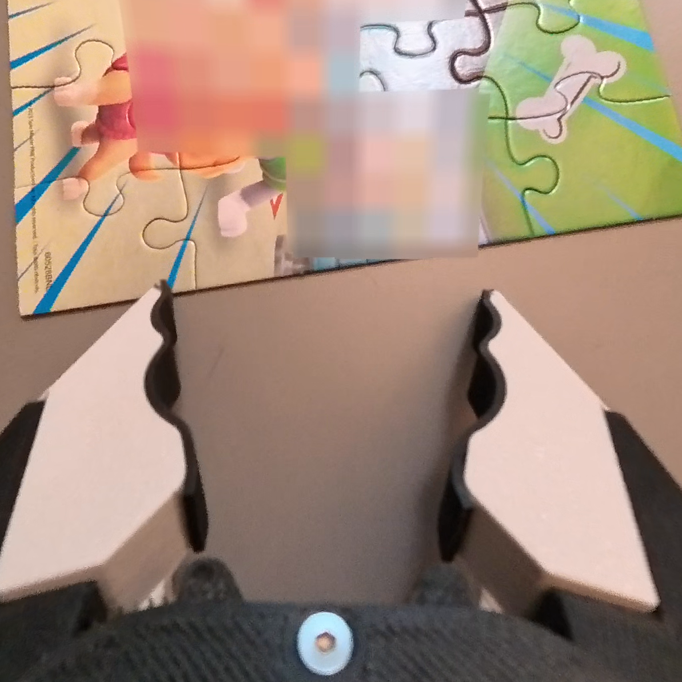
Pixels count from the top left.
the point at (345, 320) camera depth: 152 millimeters.
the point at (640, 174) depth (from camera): 160 millimeters.
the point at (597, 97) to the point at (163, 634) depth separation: 113 millimeters.
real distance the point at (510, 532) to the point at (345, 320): 95 millimeters.
